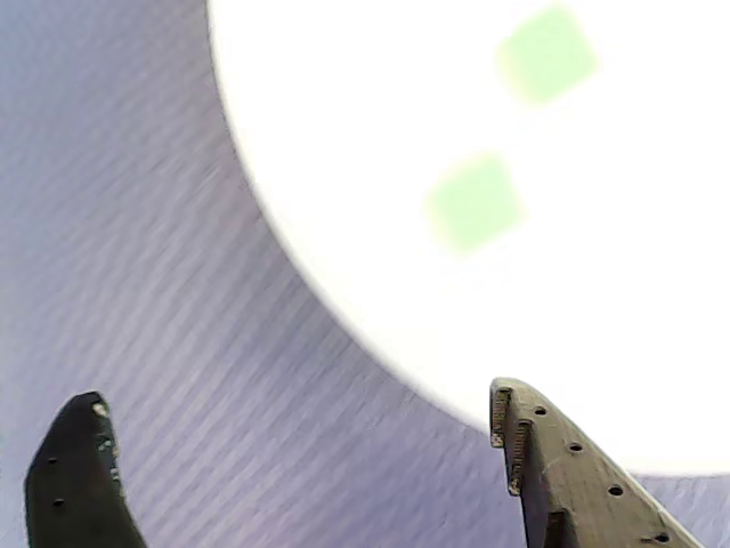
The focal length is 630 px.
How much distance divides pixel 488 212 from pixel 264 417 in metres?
0.105

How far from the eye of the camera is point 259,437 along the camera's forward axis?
8.36 inches

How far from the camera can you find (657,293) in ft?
0.611

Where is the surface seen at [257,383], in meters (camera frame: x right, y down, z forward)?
(-0.054, 0.039, 0.211)

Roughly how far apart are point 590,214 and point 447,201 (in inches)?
1.84

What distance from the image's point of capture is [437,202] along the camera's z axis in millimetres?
204

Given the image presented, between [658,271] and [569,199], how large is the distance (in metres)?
0.037

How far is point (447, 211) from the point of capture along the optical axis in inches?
8.05

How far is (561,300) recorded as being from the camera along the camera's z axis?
199 mm

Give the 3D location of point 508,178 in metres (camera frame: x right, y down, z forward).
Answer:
(0.031, -0.029, 0.197)

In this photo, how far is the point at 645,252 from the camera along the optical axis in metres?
0.185

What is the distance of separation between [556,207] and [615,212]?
0.019 m

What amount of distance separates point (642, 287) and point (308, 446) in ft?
0.410

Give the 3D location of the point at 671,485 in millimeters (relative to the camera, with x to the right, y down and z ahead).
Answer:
(93, 77, 194)

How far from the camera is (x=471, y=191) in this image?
202 mm

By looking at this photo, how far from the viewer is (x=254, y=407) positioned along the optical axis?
0.695 ft

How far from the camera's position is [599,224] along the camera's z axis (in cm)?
18.9
